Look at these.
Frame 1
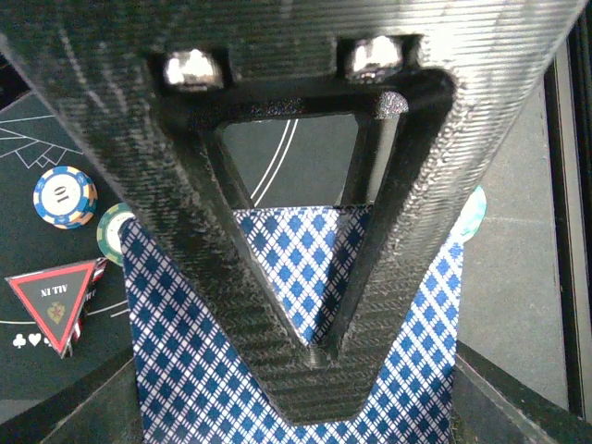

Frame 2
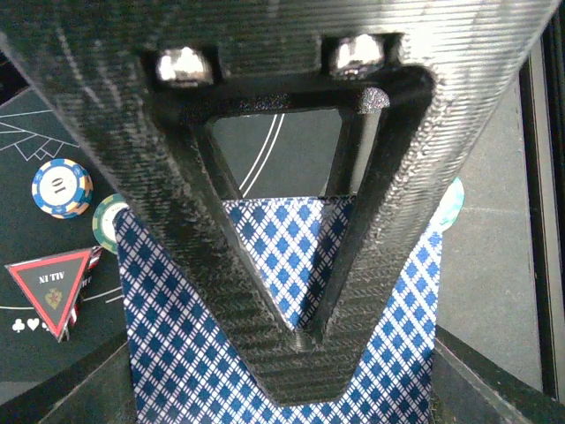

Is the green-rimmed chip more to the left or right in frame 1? Left
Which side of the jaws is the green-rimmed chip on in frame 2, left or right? Left
